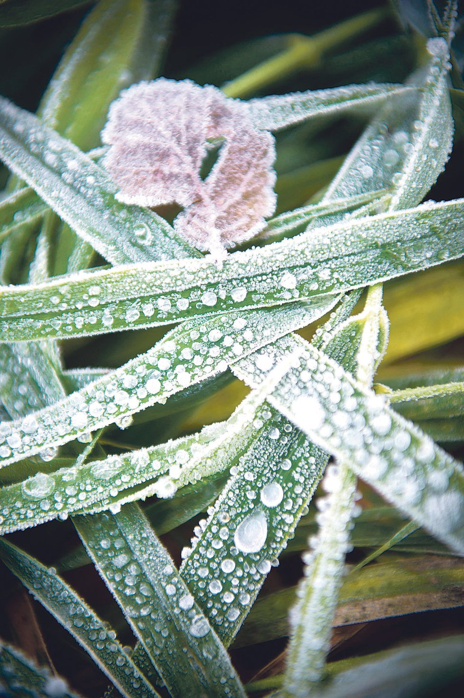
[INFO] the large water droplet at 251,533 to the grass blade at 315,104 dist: 4cm
